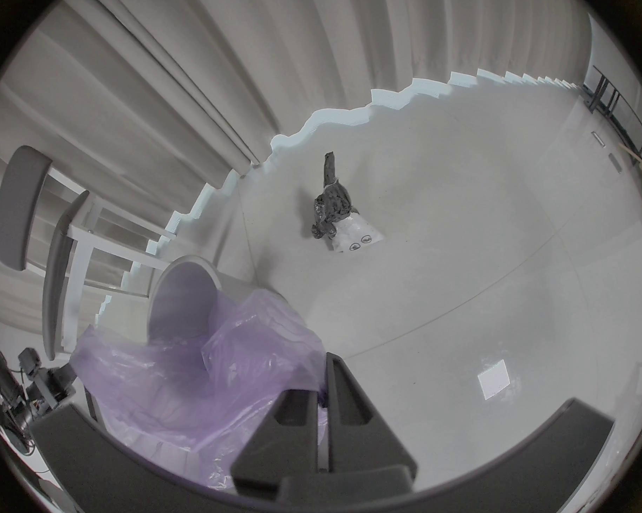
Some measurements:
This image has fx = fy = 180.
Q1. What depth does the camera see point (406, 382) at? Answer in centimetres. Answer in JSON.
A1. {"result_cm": 29.9}

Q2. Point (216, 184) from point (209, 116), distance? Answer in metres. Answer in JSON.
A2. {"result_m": 0.261}

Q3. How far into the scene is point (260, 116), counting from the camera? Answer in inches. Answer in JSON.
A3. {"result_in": 19.9}

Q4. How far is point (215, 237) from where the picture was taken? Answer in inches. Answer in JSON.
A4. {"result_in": 23.1}

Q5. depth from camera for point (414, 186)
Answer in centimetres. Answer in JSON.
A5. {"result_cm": 41.8}

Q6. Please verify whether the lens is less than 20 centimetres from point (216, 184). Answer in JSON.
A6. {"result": false}

